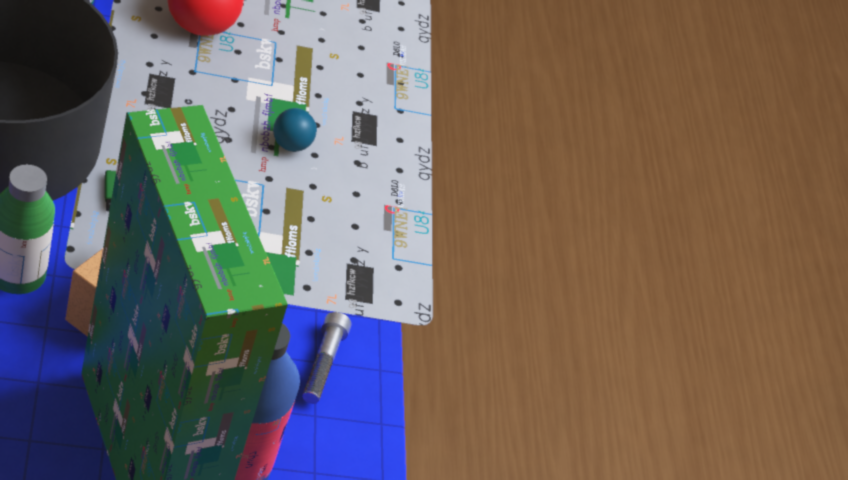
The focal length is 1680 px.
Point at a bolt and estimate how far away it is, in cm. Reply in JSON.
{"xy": [326, 354], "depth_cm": 147.3}
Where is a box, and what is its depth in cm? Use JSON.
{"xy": [179, 306], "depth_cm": 113.9}
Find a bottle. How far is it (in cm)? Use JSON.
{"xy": [25, 230], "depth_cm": 139.5}
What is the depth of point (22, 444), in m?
1.357
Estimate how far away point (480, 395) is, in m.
2.628
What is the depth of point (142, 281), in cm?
121.2
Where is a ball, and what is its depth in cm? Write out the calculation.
Position in the image: (294, 129)
Edge pixels: (279, 114), (309, 144)
Apparent span = √((309 − 279)² + (144 − 114)²) = 42 px
Real span ≈ 4.2 cm
Distance = focal length × real span ÷ apparent span = 1680 × 4.2 ÷ 42 = 168.0 cm
